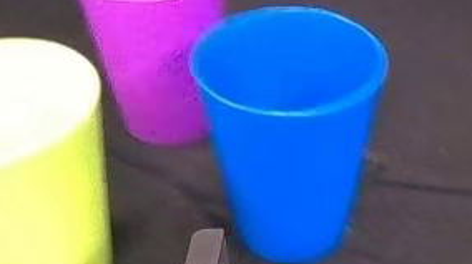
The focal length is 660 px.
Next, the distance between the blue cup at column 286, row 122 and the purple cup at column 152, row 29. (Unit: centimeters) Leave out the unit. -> 8.9
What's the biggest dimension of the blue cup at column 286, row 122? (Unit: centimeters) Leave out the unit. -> 9.2
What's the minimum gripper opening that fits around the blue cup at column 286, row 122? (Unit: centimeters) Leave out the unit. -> 5.5
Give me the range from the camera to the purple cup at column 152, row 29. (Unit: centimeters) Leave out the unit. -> 25.3
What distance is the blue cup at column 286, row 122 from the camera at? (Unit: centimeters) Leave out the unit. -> 19.3
